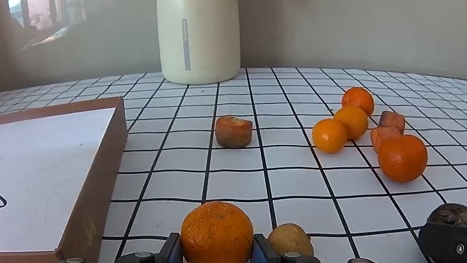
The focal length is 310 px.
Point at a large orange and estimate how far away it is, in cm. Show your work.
Position in the image: (216, 232)
Edge pixels: (180, 238), (252, 238)
Size in pixels = 252 − 180 = 72 px
Physical size ≈ 3.3 cm
Distance from the camera = focal length × physical size / size in pixels = 310 × 3.3 / 72 = 14.2 cm
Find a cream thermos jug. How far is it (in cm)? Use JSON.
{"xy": [197, 2], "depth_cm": 40.9}
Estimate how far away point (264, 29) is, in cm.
55.1
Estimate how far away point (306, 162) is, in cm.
25.9
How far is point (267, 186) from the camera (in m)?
0.23
